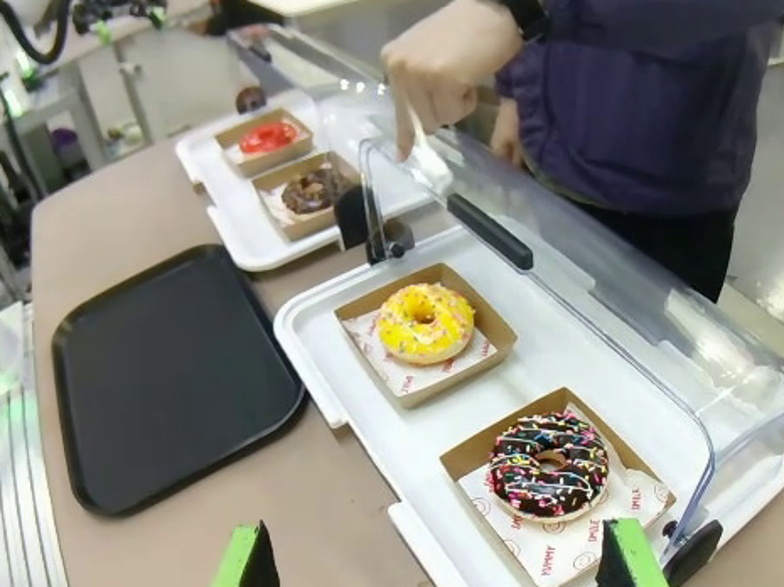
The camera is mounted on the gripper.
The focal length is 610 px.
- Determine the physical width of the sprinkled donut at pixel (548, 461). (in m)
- Around 0.090 metres across.
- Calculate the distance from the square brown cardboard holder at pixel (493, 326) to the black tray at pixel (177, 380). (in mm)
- roughly 337 millimetres
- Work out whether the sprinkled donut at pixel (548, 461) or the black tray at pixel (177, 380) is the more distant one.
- It's the black tray.
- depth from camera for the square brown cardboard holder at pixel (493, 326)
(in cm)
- I'd estimate 58.8 centimetres.
